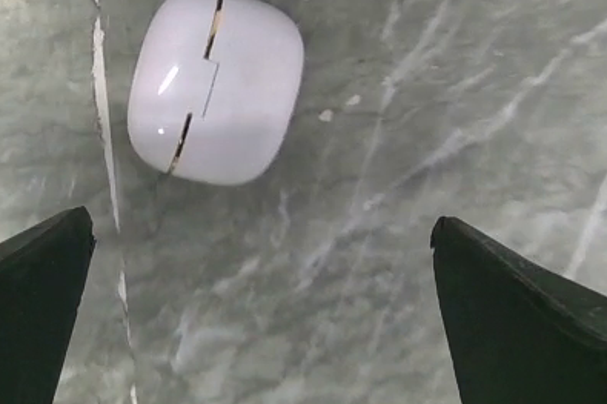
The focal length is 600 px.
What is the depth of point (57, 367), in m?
0.128
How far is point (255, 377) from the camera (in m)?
0.211
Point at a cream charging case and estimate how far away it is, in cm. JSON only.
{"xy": [220, 62], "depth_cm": 15.9}
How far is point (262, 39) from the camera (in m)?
0.162
